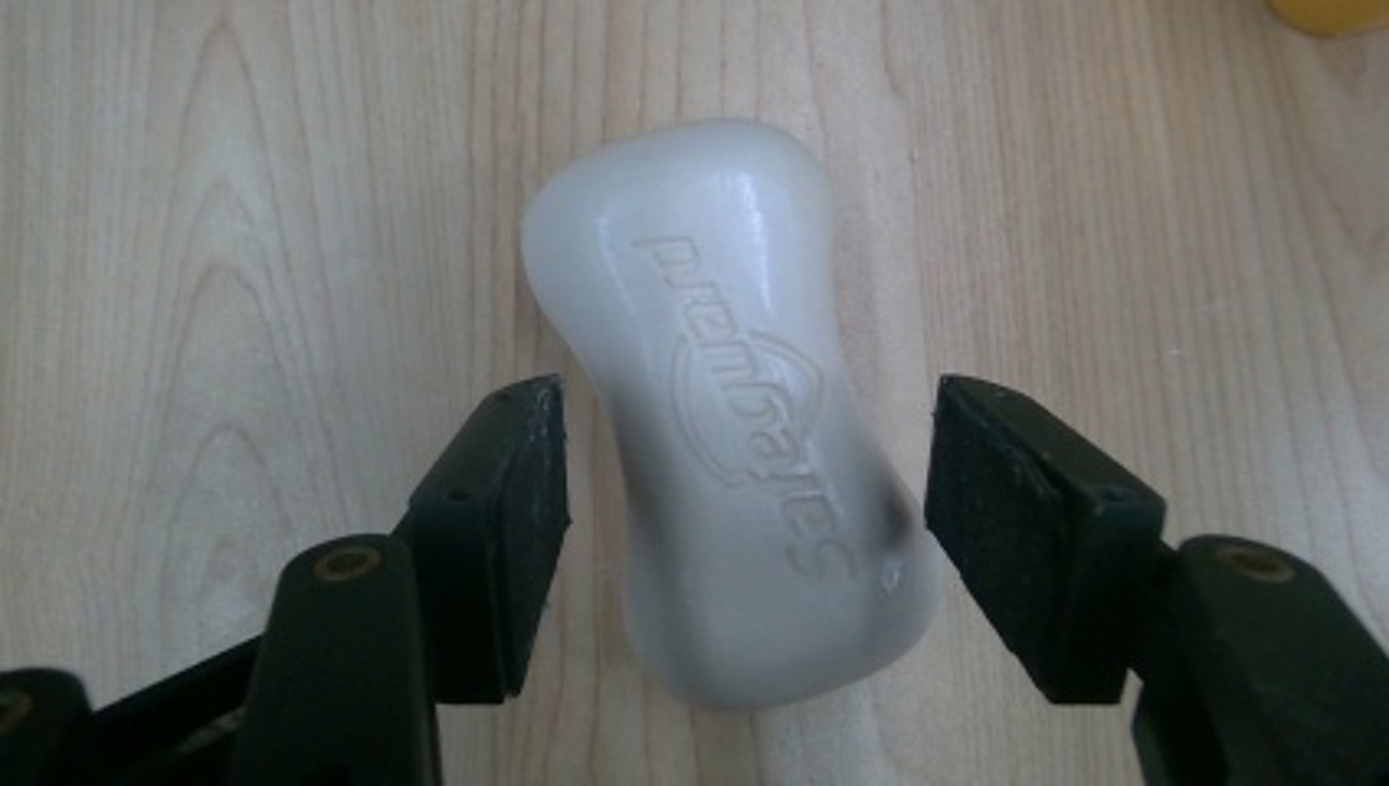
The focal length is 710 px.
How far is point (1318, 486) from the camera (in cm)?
13.7
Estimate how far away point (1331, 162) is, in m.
0.142
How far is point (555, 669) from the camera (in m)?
0.129
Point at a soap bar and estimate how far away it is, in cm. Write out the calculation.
Pixel: (745, 443)
Edge pixels: (647, 136), (812, 695)
Size in the image = √((812 - 647)² + (695 - 136)²) = 583 px
True size ≈ 8.8 cm
Depth = focal length × true size / size in the image = 710 × 8.8 / 583 = 10.7 cm
